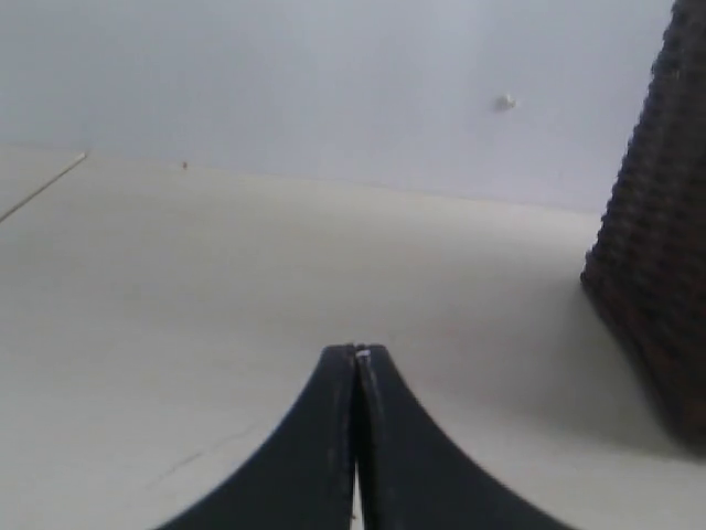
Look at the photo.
Moving straight along its axis, the tool tip reaches the level of the basket at (661,221) after 0.298 m.
